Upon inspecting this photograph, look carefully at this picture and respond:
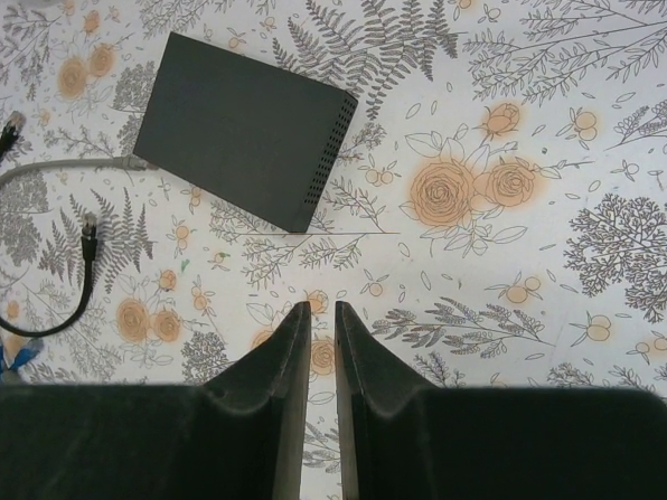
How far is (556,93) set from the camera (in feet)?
0.840

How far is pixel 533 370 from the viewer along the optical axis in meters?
0.264

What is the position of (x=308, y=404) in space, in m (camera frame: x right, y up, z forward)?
(-0.019, -0.114, 0.322)

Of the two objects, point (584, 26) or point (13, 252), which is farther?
point (13, 252)

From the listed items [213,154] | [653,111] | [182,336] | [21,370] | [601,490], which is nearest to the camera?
[601,490]

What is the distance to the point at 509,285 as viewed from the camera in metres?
0.268

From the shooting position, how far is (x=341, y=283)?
12.20 inches

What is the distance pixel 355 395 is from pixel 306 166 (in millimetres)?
231

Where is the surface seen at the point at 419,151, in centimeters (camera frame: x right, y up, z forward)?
(5.5, 6.4, 28.7)

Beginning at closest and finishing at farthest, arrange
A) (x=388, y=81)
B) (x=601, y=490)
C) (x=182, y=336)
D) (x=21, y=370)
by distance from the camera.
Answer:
1. (x=601, y=490)
2. (x=388, y=81)
3. (x=182, y=336)
4. (x=21, y=370)

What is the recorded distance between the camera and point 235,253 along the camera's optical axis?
34.4cm

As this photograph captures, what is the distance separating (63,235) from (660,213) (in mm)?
477

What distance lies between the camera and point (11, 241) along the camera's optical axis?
1.486 ft

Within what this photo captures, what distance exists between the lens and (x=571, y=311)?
255mm

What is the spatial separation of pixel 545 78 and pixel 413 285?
146 mm

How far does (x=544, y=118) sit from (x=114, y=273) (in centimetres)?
36.5

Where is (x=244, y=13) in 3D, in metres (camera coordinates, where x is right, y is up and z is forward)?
(-0.068, 0.181, 0.336)

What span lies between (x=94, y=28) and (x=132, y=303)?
25.5cm

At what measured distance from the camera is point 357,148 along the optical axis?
0.303 meters

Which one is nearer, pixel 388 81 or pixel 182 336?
pixel 388 81

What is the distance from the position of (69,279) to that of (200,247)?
6.43 inches

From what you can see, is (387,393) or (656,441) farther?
(387,393)

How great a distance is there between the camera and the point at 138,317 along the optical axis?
38.5 centimetres
